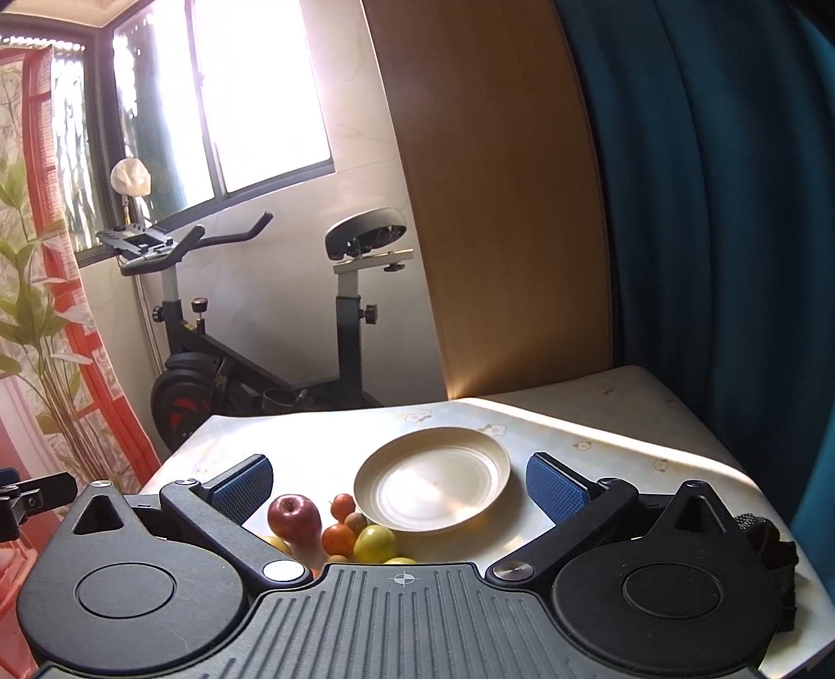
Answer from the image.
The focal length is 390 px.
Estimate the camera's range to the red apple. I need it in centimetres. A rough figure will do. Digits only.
40
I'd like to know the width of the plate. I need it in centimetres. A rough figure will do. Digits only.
19
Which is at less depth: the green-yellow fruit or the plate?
green-yellow fruit
